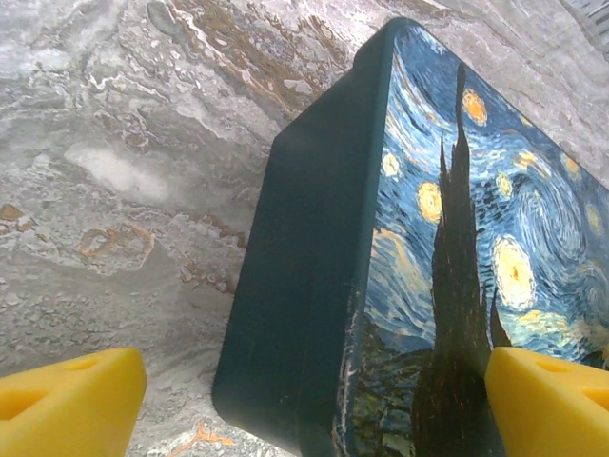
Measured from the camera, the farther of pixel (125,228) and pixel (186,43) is pixel (186,43).
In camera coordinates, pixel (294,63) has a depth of nineteen centimetres.
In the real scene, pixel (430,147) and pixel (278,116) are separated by nine centimetres, point to point.
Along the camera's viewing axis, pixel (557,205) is fourteen centimetres out.
